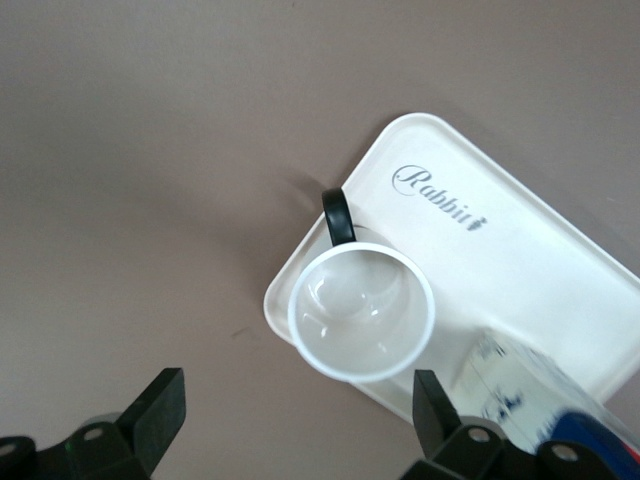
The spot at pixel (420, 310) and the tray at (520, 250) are 12.4 cm apart.
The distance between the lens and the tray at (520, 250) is 32.5 cm.
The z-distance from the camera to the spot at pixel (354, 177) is 31.0 cm.
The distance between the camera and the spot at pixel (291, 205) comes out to 32.0 cm.
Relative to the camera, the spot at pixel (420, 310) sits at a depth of 26.4 cm.
